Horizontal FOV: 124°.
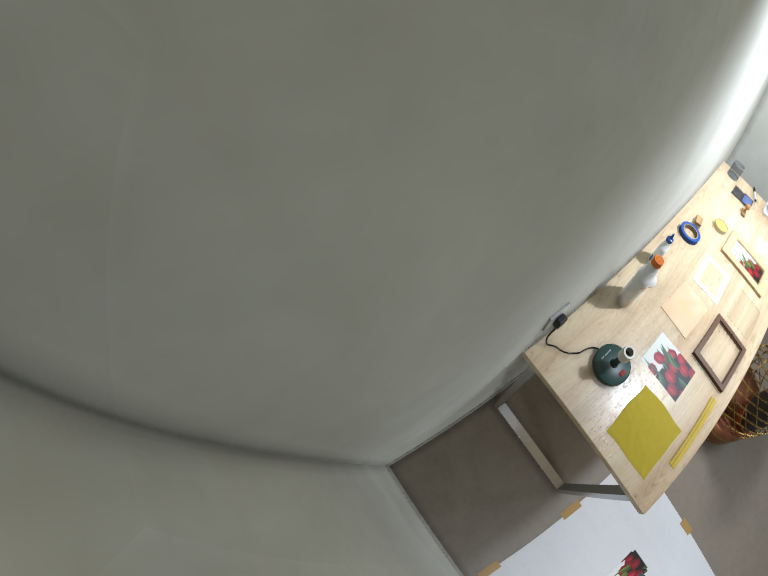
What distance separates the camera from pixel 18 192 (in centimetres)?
7.6

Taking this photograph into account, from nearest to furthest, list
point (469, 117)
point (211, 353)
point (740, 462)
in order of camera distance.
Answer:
point (469, 117) < point (211, 353) < point (740, 462)

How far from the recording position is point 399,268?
0.26 m

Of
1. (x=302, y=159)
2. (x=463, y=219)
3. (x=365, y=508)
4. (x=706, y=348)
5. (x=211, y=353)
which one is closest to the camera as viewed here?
(x=302, y=159)

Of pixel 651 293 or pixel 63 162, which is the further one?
pixel 651 293

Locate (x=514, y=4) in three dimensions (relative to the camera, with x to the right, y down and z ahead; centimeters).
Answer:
(6.6, -14.3, 12.9)

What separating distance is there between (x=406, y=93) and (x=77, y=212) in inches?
5.98

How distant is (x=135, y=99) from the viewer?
87 millimetres

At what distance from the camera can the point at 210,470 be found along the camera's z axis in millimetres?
286

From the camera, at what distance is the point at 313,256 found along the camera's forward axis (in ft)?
0.66

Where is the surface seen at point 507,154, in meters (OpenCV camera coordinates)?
(0.087, -0.094, 0.226)

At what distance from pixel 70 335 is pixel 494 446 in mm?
1856

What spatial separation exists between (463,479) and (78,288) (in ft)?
6.03

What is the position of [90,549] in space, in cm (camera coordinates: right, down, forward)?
(-15.9, 14.2, 10.5)

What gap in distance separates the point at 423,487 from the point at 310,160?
1808mm

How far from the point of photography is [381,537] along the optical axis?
2.198 feet

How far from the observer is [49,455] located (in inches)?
4.71

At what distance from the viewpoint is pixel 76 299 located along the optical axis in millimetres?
123

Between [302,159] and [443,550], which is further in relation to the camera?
[443,550]

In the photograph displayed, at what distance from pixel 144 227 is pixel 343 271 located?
0.423 ft

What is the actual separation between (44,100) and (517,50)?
21.7 centimetres

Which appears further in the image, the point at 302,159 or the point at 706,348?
the point at 706,348

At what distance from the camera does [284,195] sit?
15.7 centimetres
